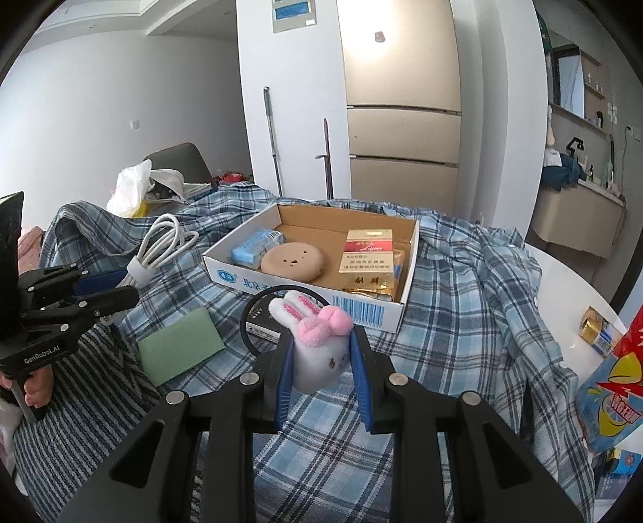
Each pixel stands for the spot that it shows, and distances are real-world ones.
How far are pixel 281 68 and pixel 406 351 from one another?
1866 mm

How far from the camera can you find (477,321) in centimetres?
21.9

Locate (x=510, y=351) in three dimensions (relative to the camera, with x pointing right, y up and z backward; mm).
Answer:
(172, -75, -166)

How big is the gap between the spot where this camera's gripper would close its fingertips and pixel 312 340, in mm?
29

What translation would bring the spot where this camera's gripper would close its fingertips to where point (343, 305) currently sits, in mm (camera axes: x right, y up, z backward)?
(20, 2, -98)

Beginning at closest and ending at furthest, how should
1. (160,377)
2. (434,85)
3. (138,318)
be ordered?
(160,377), (138,318), (434,85)

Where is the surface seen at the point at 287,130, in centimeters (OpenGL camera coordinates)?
(-24.3, 99.6, -158.1)

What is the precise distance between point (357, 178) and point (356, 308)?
1.042 meters

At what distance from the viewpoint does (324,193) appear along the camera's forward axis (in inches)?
69.86

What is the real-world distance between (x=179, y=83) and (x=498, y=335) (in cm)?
336.5

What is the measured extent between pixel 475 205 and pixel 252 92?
5.866 feet

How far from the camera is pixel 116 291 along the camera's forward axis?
134mm

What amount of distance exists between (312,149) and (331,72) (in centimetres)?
58.3

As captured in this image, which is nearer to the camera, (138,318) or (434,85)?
(138,318)

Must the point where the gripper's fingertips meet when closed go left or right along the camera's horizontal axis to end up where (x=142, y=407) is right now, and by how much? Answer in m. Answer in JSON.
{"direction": "left", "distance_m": 0.144}

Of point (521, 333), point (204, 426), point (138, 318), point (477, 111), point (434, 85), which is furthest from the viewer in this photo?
point (477, 111)

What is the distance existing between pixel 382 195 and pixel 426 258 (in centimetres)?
89.9

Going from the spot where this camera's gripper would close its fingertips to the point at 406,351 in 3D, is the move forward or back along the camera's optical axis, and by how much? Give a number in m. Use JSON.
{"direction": "forward", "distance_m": 0.079}

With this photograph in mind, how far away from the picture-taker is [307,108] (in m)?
1.435

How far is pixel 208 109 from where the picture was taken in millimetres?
2443

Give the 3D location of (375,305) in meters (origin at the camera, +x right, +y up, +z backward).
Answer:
(0.048, -0.032, -0.212)

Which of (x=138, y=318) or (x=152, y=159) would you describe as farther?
(x=152, y=159)

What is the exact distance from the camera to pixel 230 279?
28.1 centimetres

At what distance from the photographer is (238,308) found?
267 mm

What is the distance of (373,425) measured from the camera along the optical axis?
6.4 centimetres

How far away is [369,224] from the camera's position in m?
0.367

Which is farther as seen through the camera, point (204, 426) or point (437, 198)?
point (437, 198)
